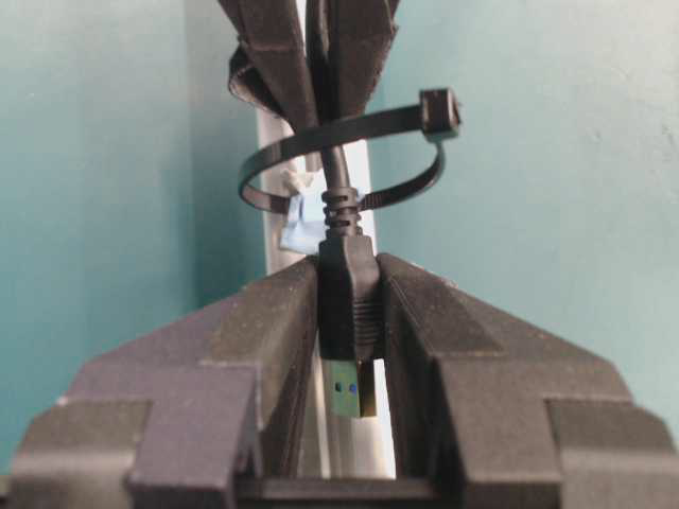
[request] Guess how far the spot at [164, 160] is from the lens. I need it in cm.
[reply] 21.2 cm
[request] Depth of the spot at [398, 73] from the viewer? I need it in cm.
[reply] 22.2 cm
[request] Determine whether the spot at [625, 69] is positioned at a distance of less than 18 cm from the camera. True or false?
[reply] false
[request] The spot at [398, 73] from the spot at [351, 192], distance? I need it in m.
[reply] 0.082 m
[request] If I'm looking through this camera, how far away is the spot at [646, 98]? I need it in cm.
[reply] 22.5 cm
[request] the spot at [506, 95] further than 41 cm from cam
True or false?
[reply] false
